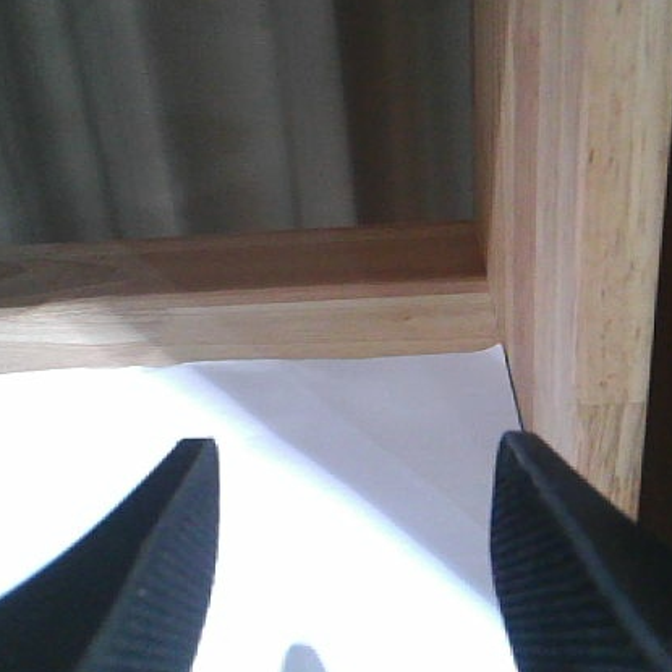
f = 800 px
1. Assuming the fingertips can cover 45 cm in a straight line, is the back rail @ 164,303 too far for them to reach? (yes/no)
No.
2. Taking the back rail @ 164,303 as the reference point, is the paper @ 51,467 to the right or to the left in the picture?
Left.
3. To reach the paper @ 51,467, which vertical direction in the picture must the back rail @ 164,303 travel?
Down.
